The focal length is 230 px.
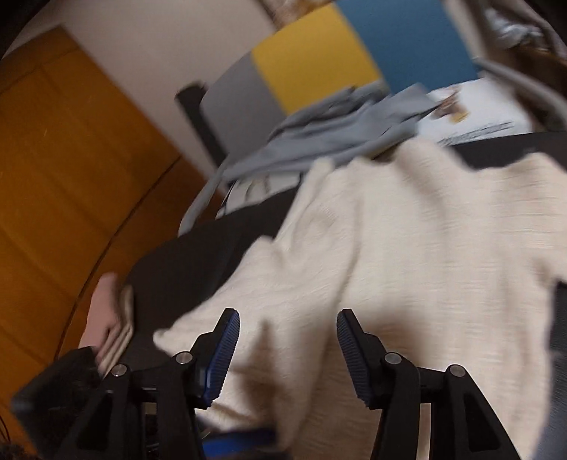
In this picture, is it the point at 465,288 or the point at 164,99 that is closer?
the point at 465,288

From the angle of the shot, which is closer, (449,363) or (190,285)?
(449,363)

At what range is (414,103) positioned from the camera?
1.535ft

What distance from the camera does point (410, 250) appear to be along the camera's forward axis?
17.7 centimetres

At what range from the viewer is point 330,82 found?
67.5 cm

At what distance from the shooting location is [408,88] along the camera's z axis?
0.493 m

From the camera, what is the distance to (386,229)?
0.207 m

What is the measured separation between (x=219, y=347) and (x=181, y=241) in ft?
1.994

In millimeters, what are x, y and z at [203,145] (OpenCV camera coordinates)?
(-445, -480, 1171)

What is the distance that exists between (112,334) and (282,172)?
0.673m

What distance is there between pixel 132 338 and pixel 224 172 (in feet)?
2.494

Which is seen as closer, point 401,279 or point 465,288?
point 465,288

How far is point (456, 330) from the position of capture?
0.110 meters

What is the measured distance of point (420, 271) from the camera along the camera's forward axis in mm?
159

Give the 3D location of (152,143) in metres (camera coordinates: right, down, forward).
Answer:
(-0.873, -0.608, 1.295)

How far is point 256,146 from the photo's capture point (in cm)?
96.3

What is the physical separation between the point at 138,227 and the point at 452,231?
1377 millimetres
